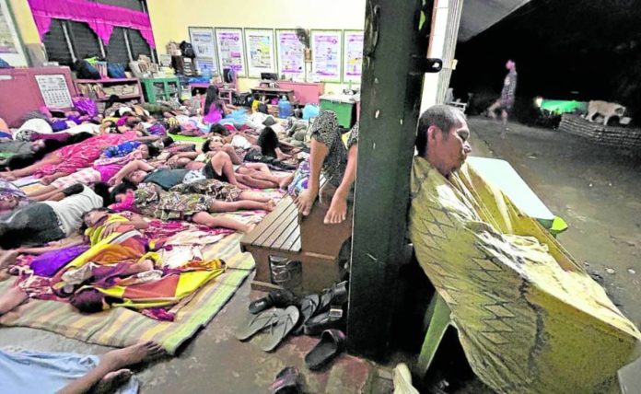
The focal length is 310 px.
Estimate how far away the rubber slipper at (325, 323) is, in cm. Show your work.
Opposite edges: (303, 331), (343, 312)
True span across the line of sight ≈ 24.1 cm
Span in the image = sqrt((343 - 303)^2 + (331 - 312)^2) = 44 px
Distance from the camera = focal length * true span / span in the image = 310 * 24.1 / 44 = 169.8 cm
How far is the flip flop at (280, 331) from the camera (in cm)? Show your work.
Opposite edges: (297, 307), (263, 350)
True span across the line of sight ≈ 29.9 cm
Span in the image = sqrt((297 - 263)^2 + (350 - 307)^2) = 55 px
Distance from the camera = focal length * true span / span in the image = 310 * 29.9 / 55 = 168.5 cm
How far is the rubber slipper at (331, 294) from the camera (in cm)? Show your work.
Opposite edges: (347, 281), (318, 311)
True span across the line of sight ≈ 23.5 cm
Span in the image = sqrt((347 - 318)^2 + (311 - 281)^2) = 42 px
Distance from the camera = focal length * true span / span in the image = 310 * 23.5 / 42 = 173.5 cm
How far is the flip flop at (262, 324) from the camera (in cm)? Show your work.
Opposite edges: (236, 336), (282, 308)
True span across the line of sight ≈ 30.4 cm
Span in the image = sqrt((282 - 236)^2 + (336 - 308)^2) = 54 px
Distance from the camera = focal length * true span / span in the image = 310 * 30.4 / 54 = 174.5 cm
